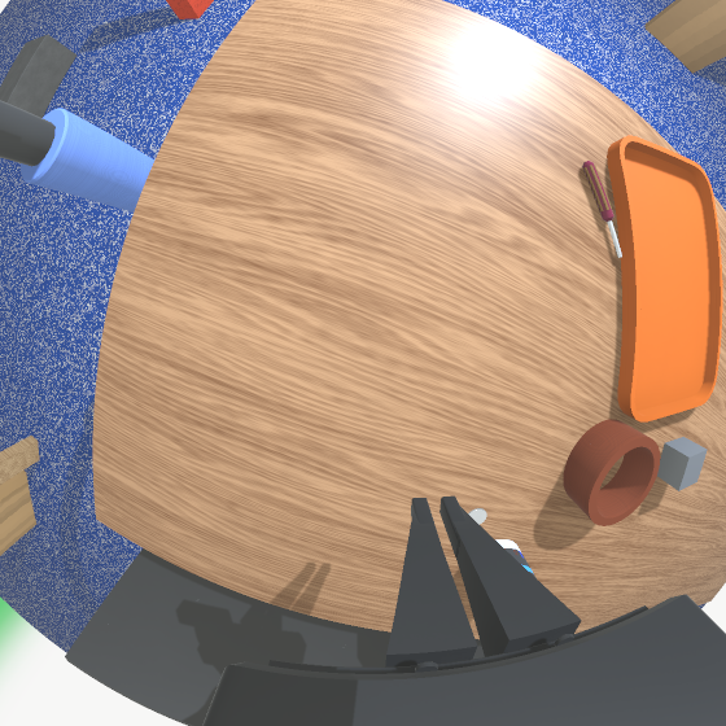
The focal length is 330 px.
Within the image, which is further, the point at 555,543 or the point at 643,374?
the point at 555,543

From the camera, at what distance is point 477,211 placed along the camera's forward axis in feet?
0.74

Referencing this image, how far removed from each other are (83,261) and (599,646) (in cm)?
141.8

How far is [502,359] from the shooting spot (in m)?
0.25

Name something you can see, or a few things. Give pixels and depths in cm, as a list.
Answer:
- tray (665, 279): 23.1 cm
- block (681, 463): 23.9 cm
- screwdriver (600, 200): 21.2 cm
- coin (479, 515): 27.6 cm

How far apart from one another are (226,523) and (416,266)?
28.8cm

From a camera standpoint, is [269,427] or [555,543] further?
[555,543]

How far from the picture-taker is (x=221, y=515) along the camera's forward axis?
0.28 meters

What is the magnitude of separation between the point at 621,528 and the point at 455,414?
1.001ft

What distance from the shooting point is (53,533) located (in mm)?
1138

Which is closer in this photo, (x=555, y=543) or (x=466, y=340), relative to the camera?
(x=466, y=340)

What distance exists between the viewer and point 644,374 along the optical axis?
0.821ft

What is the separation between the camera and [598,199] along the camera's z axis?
213 mm

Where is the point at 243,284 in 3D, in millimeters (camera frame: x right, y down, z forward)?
(-90, -59, 236)

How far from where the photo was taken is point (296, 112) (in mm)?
208

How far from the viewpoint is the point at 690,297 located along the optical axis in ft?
0.77

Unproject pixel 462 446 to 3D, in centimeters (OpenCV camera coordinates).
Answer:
(8.3, 7.0, 26.3)

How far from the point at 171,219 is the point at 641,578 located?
777 mm
